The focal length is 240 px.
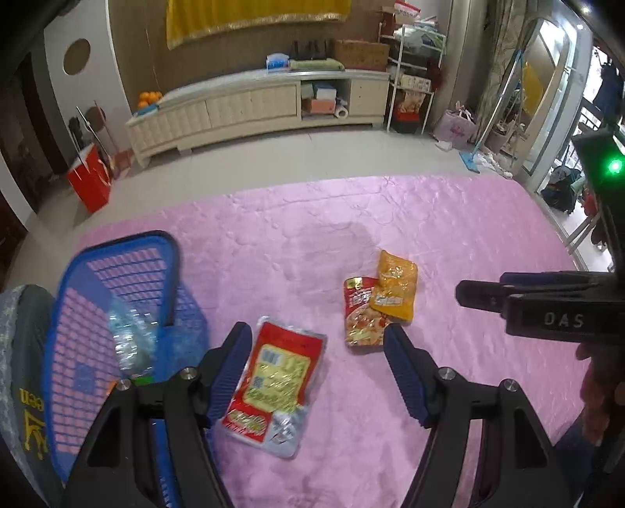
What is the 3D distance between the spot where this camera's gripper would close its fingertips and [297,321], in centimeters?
14.8

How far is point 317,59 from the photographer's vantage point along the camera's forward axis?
1103 millimetres

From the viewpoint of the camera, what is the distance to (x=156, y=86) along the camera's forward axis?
106.5 centimetres

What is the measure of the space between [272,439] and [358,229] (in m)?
0.300

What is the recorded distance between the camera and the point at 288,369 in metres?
0.233

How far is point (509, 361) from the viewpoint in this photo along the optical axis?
230 mm

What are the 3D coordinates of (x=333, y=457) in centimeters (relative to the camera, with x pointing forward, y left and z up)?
(18.5, -1.8, -20.0)

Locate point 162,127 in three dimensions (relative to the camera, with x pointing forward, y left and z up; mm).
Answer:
(1081, 952, 827)

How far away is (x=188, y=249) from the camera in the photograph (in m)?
0.330

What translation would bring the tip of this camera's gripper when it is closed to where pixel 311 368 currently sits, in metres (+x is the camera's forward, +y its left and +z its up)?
(0.103, 0.005, -0.077)

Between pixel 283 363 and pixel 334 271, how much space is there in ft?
0.442

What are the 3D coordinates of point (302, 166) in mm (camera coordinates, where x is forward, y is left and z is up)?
(1179, 70, 495)

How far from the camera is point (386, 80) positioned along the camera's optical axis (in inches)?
45.63

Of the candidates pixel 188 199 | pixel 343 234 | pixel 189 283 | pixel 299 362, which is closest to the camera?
pixel 299 362

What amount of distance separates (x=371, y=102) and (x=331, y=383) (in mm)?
1625

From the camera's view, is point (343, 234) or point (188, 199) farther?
point (188, 199)

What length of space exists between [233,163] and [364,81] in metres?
0.953

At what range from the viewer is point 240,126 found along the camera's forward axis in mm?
1262

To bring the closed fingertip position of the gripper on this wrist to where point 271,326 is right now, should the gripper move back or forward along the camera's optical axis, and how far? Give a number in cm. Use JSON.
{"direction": "forward", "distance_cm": 12.6}

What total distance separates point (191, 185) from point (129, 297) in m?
1.075

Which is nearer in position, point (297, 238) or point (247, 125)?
point (297, 238)

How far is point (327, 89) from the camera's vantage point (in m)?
1.194

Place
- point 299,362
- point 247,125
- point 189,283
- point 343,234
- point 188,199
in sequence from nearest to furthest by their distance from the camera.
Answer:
point 299,362
point 189,283
point 343,234
point 188,199
point 247,125

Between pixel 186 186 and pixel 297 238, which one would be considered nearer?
pixel 297 238

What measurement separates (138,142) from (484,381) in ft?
6.100

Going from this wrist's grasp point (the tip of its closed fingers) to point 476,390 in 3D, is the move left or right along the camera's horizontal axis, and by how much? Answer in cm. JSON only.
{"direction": "right", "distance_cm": 5.9}

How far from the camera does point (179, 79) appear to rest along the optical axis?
1098 millimetres
